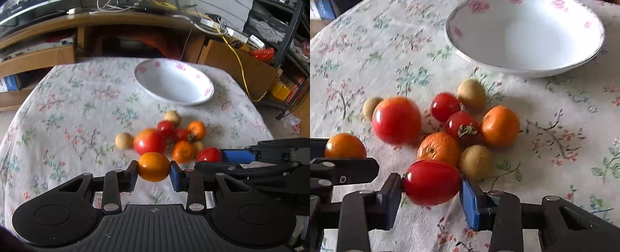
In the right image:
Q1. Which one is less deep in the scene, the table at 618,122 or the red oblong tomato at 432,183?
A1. the red oblong tomato

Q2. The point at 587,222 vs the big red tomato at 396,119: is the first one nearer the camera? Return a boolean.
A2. true

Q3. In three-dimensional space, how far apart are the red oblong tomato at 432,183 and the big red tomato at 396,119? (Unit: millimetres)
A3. 87 millimetres

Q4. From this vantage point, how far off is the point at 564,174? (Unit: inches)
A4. 7.4 inches

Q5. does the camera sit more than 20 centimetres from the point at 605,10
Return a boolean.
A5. true

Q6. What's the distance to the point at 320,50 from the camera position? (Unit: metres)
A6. 0.327 metres

